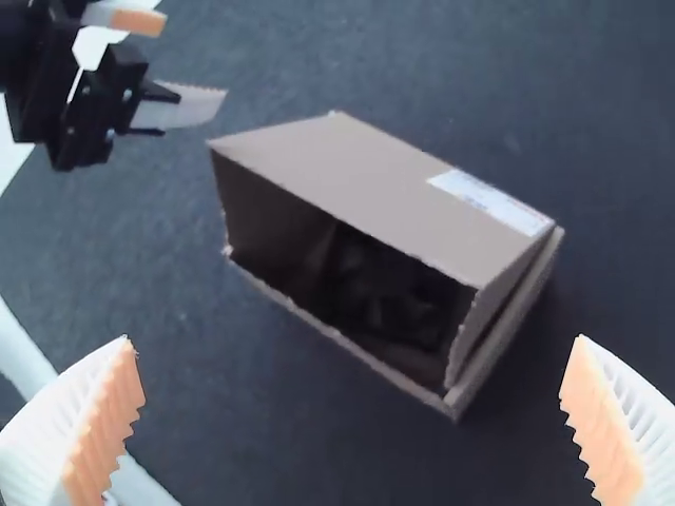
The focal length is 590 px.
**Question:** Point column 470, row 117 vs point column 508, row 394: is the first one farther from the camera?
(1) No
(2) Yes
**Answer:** 2

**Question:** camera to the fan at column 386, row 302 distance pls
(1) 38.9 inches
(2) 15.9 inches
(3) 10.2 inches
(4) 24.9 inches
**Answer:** 2

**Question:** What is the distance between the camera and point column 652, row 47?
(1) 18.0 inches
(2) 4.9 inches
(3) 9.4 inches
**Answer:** 1

